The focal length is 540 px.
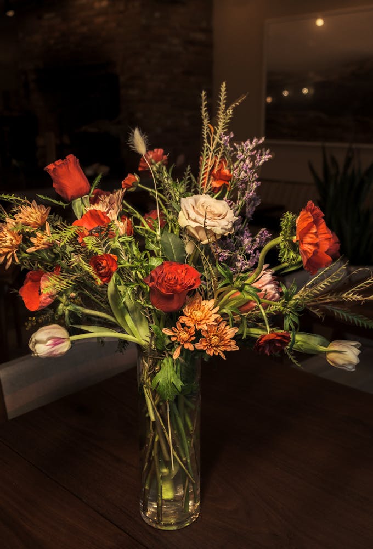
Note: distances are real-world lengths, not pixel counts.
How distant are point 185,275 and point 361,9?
16.1ft

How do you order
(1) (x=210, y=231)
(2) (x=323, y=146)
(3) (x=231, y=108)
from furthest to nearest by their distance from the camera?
1. (2) (x=323, y=146)
2. (3) (x=231, y=108)
3. (1) (x=210, y=231)

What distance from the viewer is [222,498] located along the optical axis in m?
0.87

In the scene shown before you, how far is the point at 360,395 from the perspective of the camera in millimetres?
1188

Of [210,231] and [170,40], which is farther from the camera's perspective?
[170,40]

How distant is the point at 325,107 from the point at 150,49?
6.13 feet

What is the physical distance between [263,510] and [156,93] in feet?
17.6

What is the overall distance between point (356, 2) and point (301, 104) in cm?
98

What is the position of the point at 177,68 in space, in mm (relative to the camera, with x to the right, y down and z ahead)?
(-91, -2190, 5754)

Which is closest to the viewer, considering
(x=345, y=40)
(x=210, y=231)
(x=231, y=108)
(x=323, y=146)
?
(x=210, y=231)

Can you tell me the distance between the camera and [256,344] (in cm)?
63

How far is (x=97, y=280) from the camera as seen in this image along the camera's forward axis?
632 millimetres

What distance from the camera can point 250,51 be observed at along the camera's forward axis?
562cm

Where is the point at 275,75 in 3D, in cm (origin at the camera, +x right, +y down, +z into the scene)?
(89, -200, 543)

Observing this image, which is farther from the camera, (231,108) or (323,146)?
(323,146)

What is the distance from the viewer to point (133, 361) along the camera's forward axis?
1405 mm

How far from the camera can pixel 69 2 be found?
19.2ft

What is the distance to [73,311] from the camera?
737mm

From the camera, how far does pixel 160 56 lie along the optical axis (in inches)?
220

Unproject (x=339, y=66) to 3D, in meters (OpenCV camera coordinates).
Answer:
(1.41, -1.91, 4.95)

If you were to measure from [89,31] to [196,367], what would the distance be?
5.80 meters

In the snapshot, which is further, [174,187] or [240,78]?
[240,78]

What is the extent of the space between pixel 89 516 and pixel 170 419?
0.78 ft
